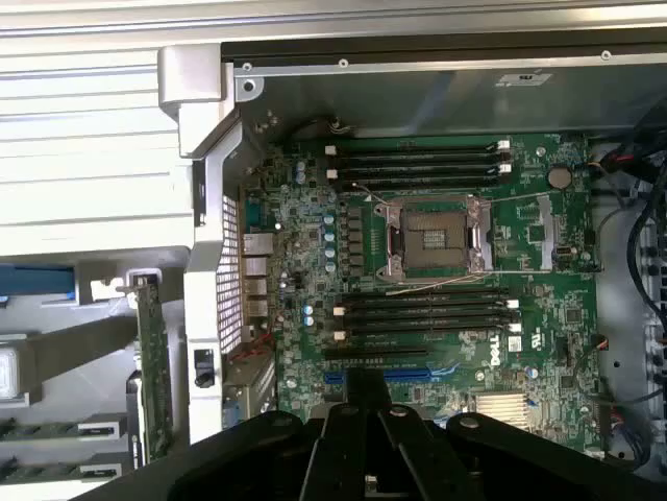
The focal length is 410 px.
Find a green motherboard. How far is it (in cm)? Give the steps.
Position in the image: (498, 360)
Opposite edges: (267, 301), (595, 293)
Size in pixels = sqrt((595 - 267)**2 + (301 - 293)**2) = 328 px
Physical size ~ 28.7 cm
Distance from the camera = focal length * physical size / size in pixels = 410 * 28.7 / 328 = 35.9 cm
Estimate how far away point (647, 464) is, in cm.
35.2
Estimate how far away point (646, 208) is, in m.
0.34
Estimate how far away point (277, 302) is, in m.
0.36
